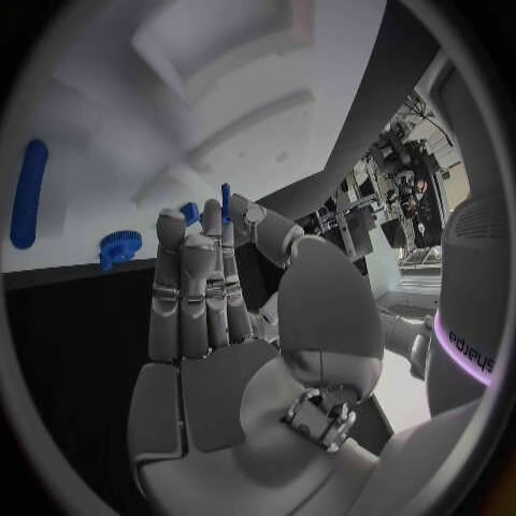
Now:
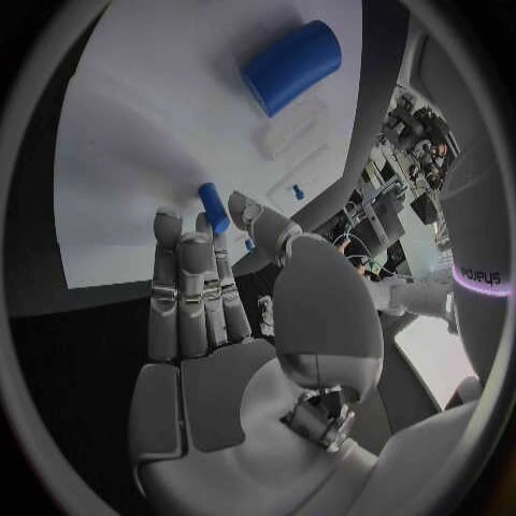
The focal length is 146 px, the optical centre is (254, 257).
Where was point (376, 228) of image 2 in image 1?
[345, 239]
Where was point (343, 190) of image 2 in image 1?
[320, 191]
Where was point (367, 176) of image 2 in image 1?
[345, 187]
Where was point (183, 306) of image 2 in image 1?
moved
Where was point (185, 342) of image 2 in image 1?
on the gripper
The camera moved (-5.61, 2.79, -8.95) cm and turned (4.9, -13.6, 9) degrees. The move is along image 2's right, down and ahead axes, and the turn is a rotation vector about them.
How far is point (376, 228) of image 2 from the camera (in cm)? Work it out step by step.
Same point in image 1: (345, 239)
Lens distortion: too large to triangulate
Depth by eye ≈ 113.8 cm
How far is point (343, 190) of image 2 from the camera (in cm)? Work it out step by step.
Same point in image 1: (320, 191)
Lens distortion: too large to triangulate
Depth by eye ≈ 42.3 cm
